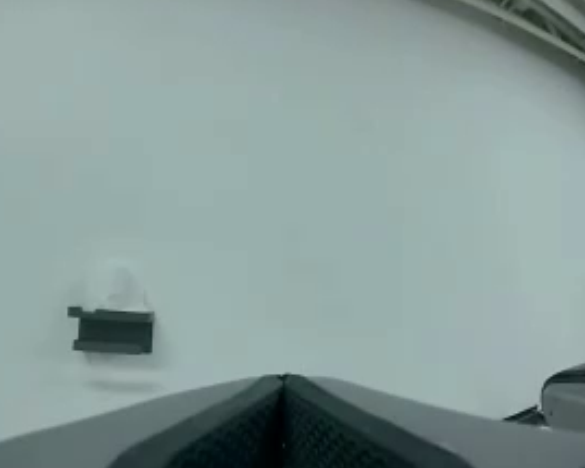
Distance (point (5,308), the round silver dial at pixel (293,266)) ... Round silver dial not visible
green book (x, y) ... Not in view
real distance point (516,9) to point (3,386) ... 105.2 inches
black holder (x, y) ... (114,334)
